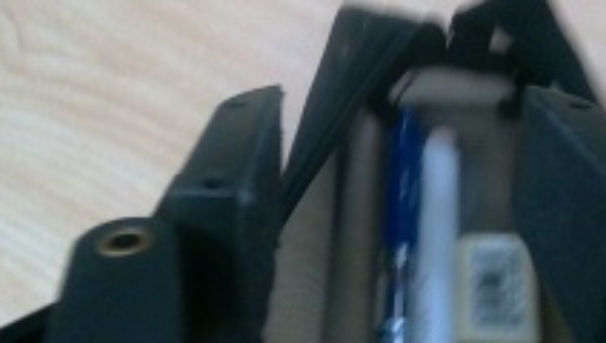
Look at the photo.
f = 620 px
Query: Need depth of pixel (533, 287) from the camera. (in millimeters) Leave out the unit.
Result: 182
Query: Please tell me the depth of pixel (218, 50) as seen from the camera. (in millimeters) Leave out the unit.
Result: 266
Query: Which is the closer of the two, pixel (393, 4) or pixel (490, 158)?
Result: pixel (490, 158)
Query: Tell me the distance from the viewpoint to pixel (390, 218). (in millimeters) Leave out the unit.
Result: 209
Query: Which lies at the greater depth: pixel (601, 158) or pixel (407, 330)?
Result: pixel (407, 330)
